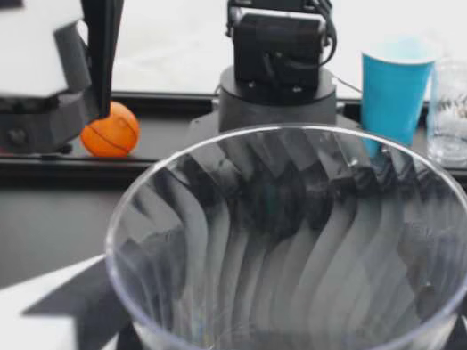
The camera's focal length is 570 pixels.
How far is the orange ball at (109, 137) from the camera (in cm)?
60.9
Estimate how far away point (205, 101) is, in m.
0.728
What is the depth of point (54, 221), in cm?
53.3
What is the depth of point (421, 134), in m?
0.711
